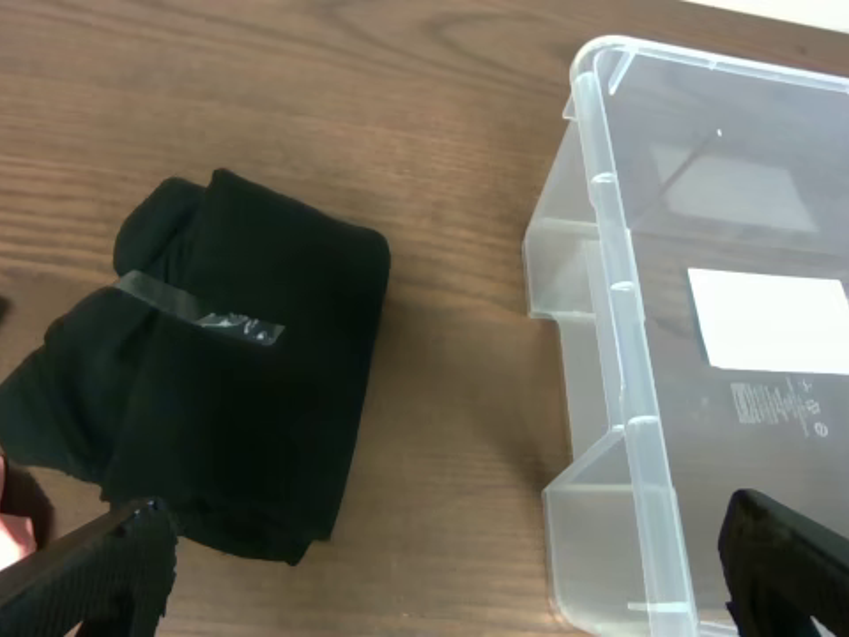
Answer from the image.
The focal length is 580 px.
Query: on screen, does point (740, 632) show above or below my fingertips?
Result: Point (740, 632) appears below the fingertips in the picture.
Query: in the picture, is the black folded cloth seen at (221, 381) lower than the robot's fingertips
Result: No.
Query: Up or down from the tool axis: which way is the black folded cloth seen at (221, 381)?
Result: For pointing at the black folded cloth seen at (221, 381), the required vertical shift in gripper coordinates is down.
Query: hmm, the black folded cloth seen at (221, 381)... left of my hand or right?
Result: The black folded cloth lies to the gripper's left.
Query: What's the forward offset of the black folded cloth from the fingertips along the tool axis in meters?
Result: The fingertips would draw even with the black folded cloth after a forward move of 0.145 meters.
